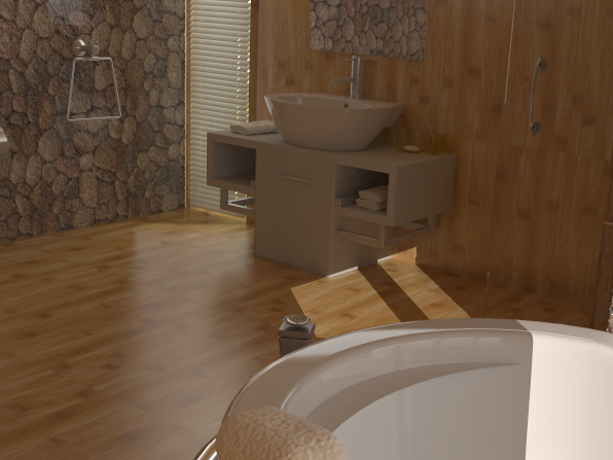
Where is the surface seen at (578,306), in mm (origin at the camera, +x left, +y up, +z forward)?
(-1055, -294, 3458)

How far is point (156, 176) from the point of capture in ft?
17.2

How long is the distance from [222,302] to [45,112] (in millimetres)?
1494

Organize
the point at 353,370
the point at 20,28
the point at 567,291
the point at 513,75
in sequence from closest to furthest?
the point at 353,370 → the point at 513,75 → the point at 567,291 → the point at 20,28

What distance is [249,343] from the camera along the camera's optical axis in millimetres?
3378

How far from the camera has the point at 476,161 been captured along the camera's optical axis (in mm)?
4192

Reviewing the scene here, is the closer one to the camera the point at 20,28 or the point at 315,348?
the point at 315,348

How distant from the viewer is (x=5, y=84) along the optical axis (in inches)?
174

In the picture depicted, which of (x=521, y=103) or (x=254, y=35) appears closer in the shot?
(x=521, y=103)

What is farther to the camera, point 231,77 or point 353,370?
point 231,77

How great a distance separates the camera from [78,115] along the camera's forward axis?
15.6ft

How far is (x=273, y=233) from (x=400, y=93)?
35.9 inches

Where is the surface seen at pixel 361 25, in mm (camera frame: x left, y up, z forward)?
(-271, 996, 4481)

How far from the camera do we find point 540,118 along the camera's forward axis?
3240mm

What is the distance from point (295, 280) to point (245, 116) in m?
1.27

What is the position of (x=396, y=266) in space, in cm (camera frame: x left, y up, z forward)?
(-44, -18, 445)

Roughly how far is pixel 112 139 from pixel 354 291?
1.72 metres

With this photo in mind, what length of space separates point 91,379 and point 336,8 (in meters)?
2.36

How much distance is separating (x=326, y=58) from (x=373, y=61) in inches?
11.6

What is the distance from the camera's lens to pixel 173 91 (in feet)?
17.1

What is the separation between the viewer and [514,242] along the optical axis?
3.34m

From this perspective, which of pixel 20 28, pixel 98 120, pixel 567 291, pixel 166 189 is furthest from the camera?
pixel 166 189

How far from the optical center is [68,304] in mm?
3739
